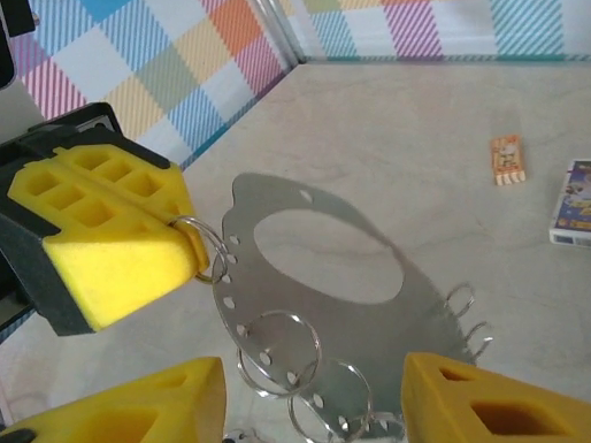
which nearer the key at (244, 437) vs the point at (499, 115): key at (244, 437)
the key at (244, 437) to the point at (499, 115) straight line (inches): 17.2
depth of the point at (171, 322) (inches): 20.7
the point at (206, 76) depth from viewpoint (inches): 32.6
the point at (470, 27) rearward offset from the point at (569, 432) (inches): 21.9
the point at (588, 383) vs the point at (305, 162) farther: point at (305, 162)
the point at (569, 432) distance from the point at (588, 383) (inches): 11.6
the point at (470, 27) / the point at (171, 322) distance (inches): 21.9
